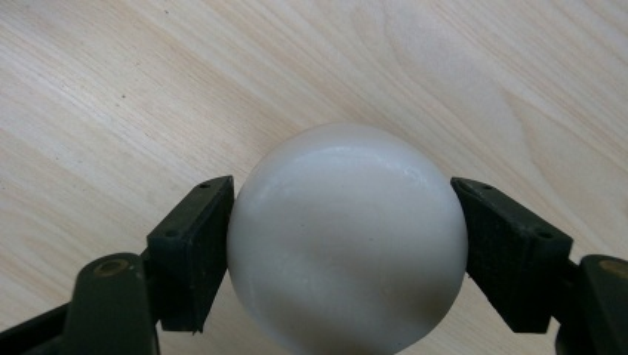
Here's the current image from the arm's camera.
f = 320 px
Find the table. Give the pixel, then the depth in inches.
(111, 89), 6 inches
Compare point (21, 190) with the smooth white ball at (348, 238): which one is closer to the camera?
The smooth white ball at (348, 238)
What's the camera's distance to point (68, 292)? Answer in inches. Roughly is fine.
6 inches
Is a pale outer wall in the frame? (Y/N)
N
Estimate the true distance between point (485, 150) and point (424, 216). Answer in inches. Roughly is fine.
4 inches
